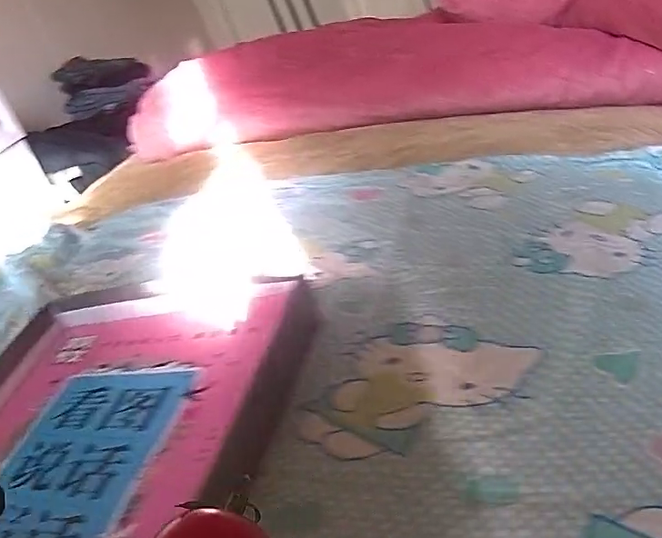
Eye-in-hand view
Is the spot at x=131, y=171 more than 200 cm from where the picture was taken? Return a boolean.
false
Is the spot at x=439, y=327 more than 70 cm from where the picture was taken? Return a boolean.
false
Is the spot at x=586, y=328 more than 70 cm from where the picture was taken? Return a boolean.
false
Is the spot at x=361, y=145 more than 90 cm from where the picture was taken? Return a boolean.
false
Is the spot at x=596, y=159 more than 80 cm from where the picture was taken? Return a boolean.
false
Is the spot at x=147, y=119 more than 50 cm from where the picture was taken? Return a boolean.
true
